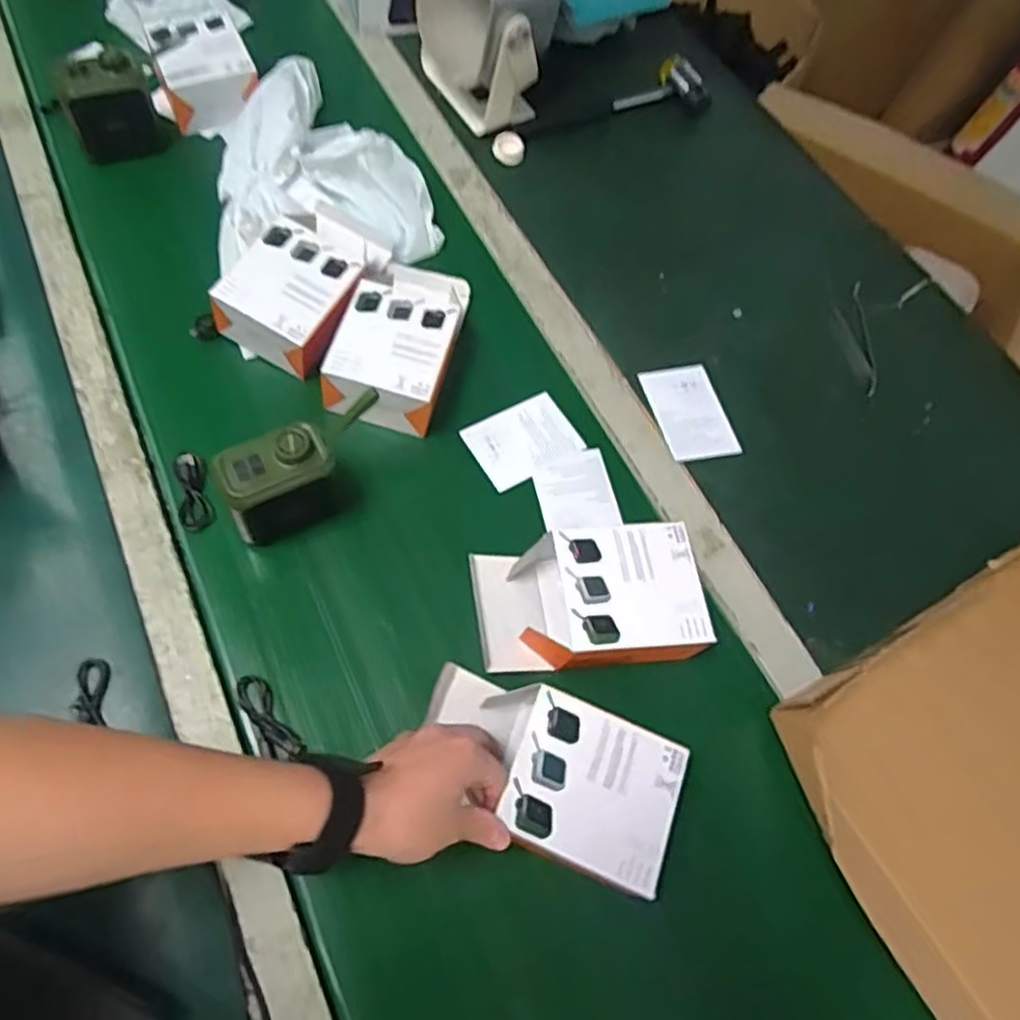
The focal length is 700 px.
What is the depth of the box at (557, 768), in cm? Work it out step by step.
Edges: (426, 714), (673, 826)
Actual size ≈ 19.1 cm
Size in pixels = √((673 - 426)² + (826 - 714)²) = 271 px
Distance from the camera = focal length × actual size / size in pixels = 700 × 19.1 / 271 = 49.3 cm
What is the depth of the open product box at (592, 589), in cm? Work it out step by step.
Edges: (476, 610), (703, 589)
Actual size ≈ 18.2 cm
Size in pixels = √((703 - 476)² + (610 - 589)²) = 228 px
Distance from the camera = focal length × actual size / size in pixels = 700 × 18.2 / 228 = 55.9 cm
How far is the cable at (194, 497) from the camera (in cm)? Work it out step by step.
Edges: (187, 452), (198, 532)
Actual size ≈ 7.0 cm
Size in pixels = √((198 - 187)² + (532 - 452)²) = 81 px
Distance from the camera = focal length × actual size / size in pixels = 700 × 7.0 / 81 = 60.5 cm
